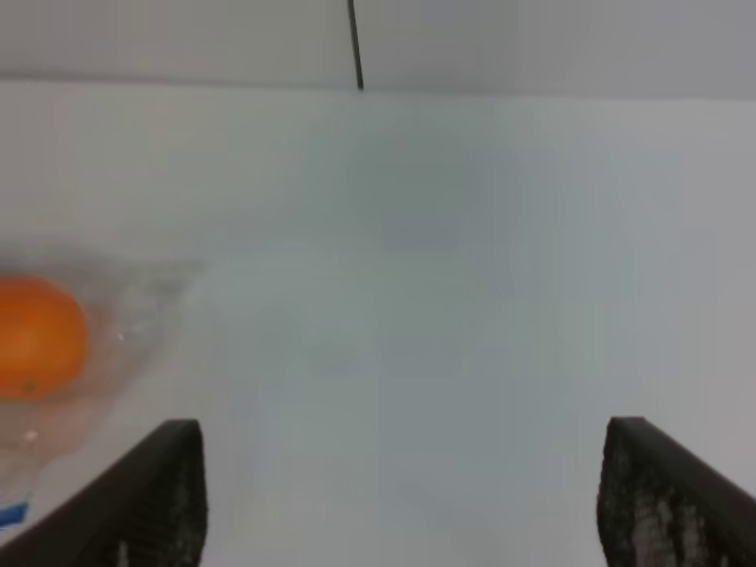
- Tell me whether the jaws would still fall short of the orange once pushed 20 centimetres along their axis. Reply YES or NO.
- YES
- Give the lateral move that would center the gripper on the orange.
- 20.3 centimetres to the left
